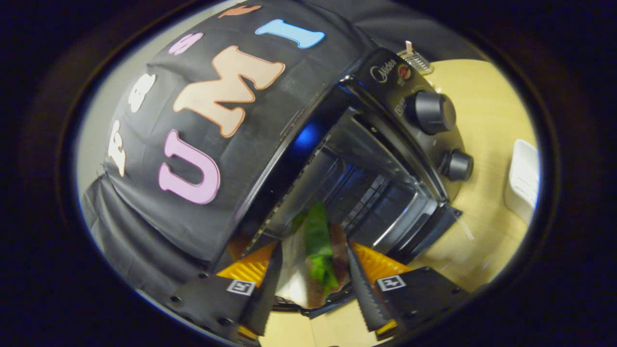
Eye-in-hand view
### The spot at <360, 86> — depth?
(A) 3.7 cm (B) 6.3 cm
(B)

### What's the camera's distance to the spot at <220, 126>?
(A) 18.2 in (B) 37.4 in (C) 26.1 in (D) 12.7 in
(A)

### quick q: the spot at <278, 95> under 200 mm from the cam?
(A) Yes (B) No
(B)

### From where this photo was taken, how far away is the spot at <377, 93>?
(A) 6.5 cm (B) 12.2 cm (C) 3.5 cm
(A)

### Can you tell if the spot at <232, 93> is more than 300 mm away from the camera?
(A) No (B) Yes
(B)

